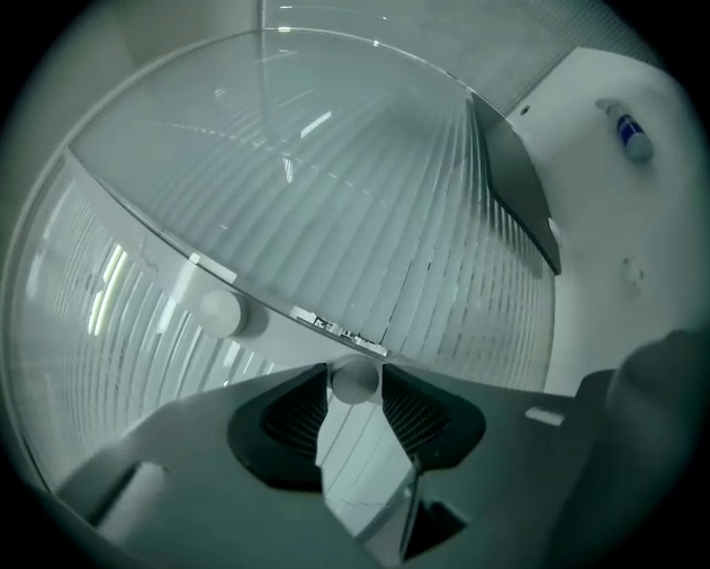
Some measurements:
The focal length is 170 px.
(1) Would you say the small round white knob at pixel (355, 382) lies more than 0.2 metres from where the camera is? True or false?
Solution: false
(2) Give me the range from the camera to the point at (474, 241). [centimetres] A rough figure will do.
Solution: 20 centimetres
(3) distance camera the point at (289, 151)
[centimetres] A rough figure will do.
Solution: 16 centimetres
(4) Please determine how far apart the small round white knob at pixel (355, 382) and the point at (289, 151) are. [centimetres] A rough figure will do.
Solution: 24 centimetres
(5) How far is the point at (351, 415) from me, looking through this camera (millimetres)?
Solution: 137 millimetres
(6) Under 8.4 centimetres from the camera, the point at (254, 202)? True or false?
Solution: false
